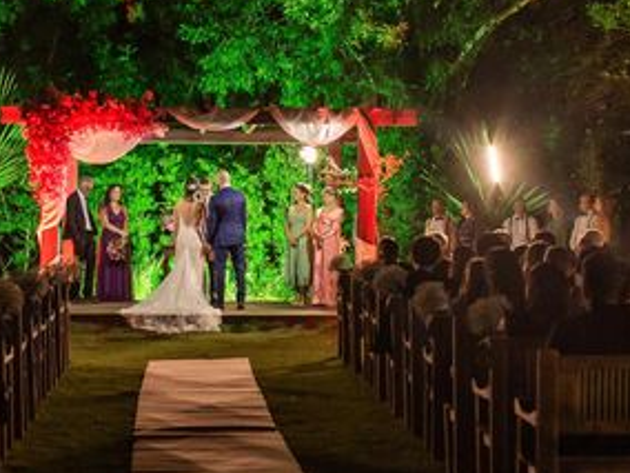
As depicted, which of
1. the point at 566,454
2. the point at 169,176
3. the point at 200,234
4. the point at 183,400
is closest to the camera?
the point at 566,454

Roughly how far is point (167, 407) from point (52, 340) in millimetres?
2174

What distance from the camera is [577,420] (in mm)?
7226

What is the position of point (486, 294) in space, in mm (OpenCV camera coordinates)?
(1148, 385, 10841)

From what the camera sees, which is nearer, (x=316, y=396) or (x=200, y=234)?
(x=316, y=396)

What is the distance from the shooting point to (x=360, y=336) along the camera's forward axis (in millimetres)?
14563

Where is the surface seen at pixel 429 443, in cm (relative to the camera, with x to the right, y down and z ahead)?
(73, 132, 1037)

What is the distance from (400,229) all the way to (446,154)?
4.60ft

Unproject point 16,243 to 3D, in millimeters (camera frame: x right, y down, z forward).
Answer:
(-4673, 108, 24864)

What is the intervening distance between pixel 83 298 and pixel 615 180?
9202 millimetres

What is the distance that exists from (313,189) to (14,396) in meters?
13.3

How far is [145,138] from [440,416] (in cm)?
1258

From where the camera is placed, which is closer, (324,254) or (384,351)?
(384,351)

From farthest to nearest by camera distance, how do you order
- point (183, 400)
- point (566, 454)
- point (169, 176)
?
point (169, 176) → point (183, 400) → point (566, 454)

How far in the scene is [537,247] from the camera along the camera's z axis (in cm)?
1214

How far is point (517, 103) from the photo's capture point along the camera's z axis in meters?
26.9

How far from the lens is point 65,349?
50.2 feet

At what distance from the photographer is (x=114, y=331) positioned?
19.0m

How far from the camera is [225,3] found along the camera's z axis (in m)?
25.4

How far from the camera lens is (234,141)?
22487 mm

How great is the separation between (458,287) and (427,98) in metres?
13.1

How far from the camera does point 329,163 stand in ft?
75.2
